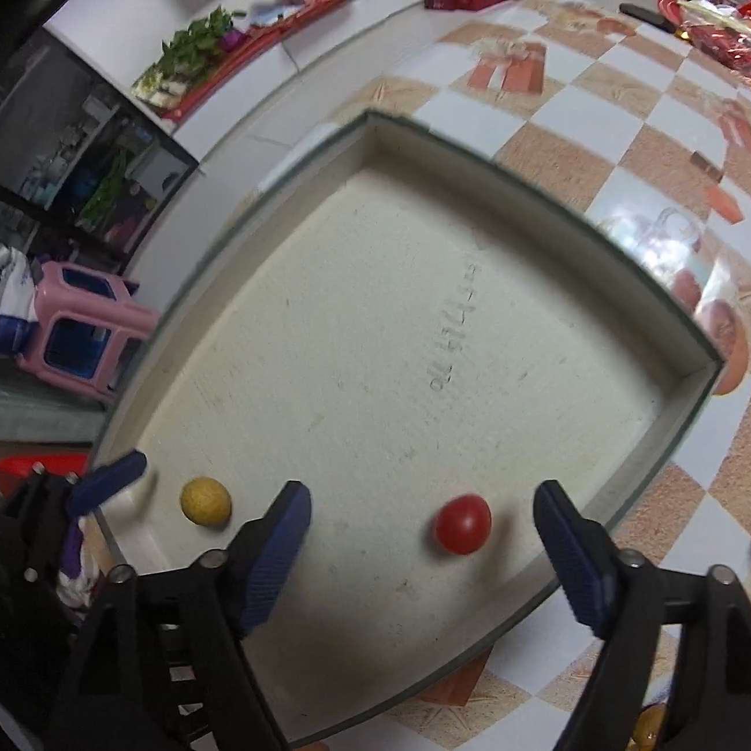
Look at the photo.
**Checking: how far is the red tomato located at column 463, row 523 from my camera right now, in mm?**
Approx. 123 mm.

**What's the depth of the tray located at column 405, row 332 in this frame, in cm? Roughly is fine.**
Approx. 16 cm.

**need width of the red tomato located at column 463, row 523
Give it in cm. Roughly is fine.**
Approx. 2 cm.

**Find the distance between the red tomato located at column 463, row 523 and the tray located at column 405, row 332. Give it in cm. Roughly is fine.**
Approx. 8 cm.

